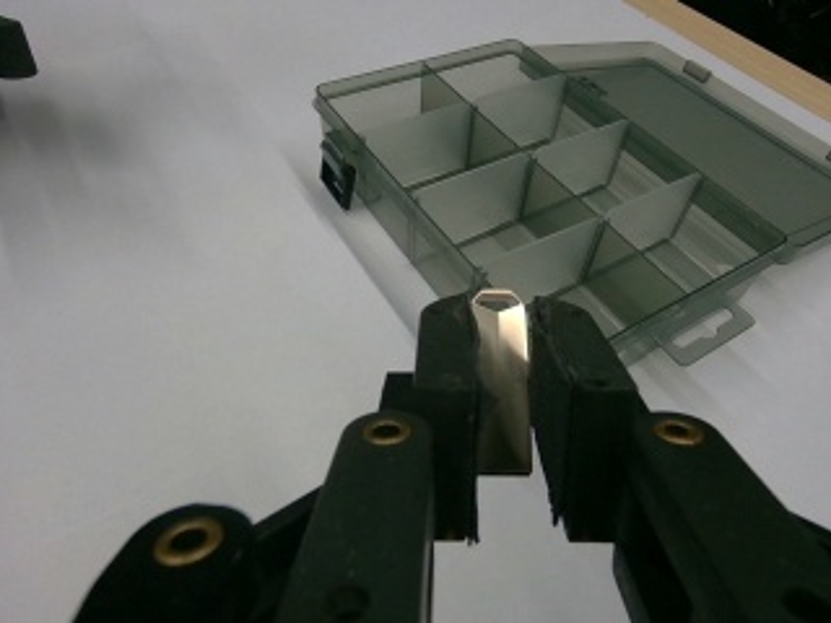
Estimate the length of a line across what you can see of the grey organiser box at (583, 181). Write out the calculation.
Actual size ~ 23.8 cm
Opposite edges: (318, 89), (796, 255)
Size in pixels = sqrt((796 - 318)**2 + (255 - 89)**2) = 506 px
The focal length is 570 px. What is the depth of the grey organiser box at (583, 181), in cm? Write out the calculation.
Depth = focal length * actual size / size in pixels = 570 * 23.8 / 506 = 26.8 cm
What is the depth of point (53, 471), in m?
0.19
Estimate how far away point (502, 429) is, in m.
0.09
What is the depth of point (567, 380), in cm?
7.6
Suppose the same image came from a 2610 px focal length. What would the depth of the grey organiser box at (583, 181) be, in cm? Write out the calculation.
Depth = focal length * actual size / size in pixels = 2610 * 23.8 / 506 = 122.8 cm
